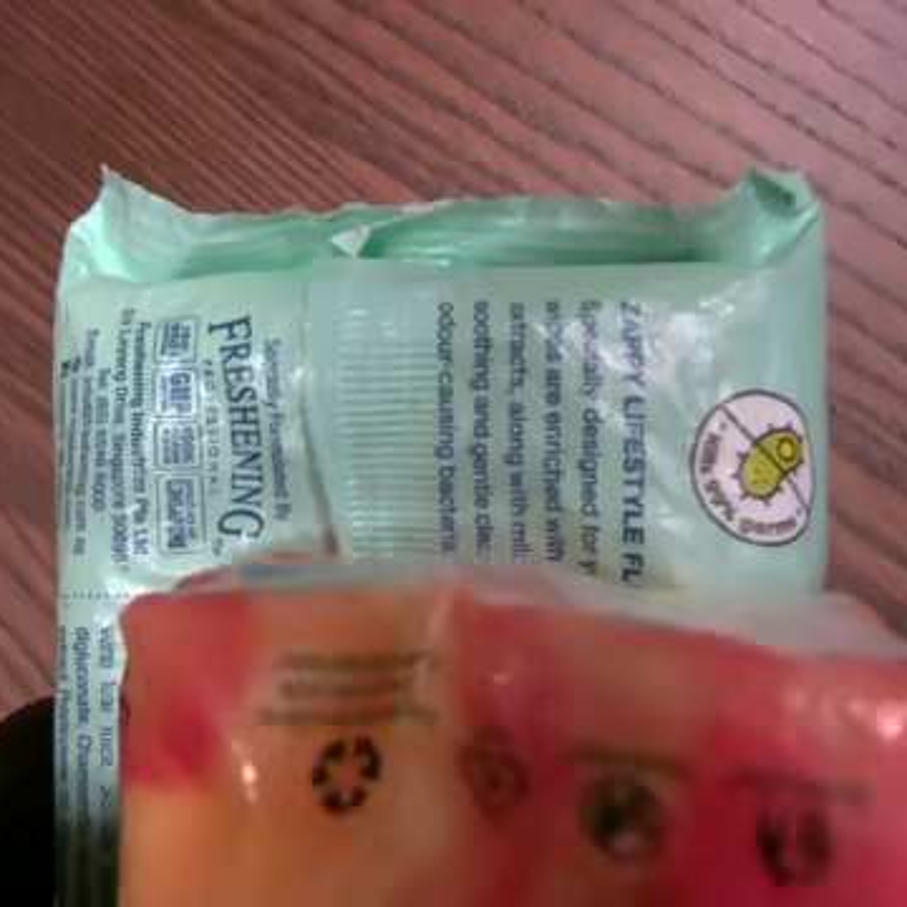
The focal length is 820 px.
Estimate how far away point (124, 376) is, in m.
0.07
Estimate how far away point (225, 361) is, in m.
0.07
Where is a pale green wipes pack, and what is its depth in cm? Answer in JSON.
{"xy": [469, 379], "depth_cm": 7.0}
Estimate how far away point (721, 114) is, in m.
0.17
